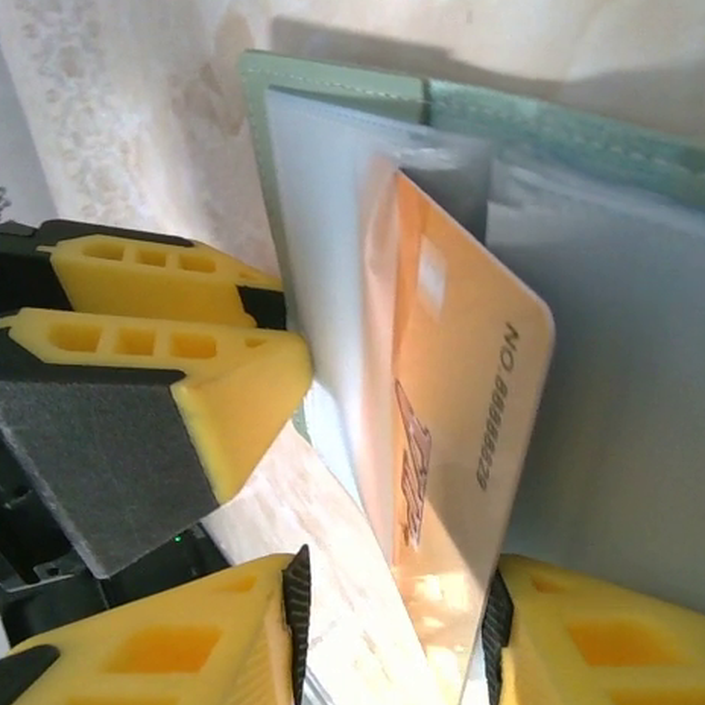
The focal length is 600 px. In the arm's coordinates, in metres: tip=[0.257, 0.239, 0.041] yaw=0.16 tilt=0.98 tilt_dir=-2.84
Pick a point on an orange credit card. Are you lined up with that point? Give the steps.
Orange credit card: at (473, 335)
Going straight down, the gripper lands at: (443, 555)
Error right in the image: about -0.001 m
Error up in the image: about 0.040 m
Image right, in the arm's axes = (cos(yaw), sin(yaw)) = (cos(0.16), sin(0.16)) = (0.987, 0.159)
Image up, in the arm's axes = (-sin(yaw), cos(yaw)) = (-0.159, 0.987)
Move = error right * image right + error up * image up = -0.001 * (0.987, 0.159) + 0.040 * (-0.159, 0.987) = (-0.007, 0.039) m
Goal = tip + move = (0.257, 0.239) + (-0.007, 0.039) = (0.250, 0.278) m
Distance to move = sqrt((-0.007)^2 + 0.039^2) = 0.040 m
Lined up (within 0.02 m)? 0.040 >= 0.02, so no
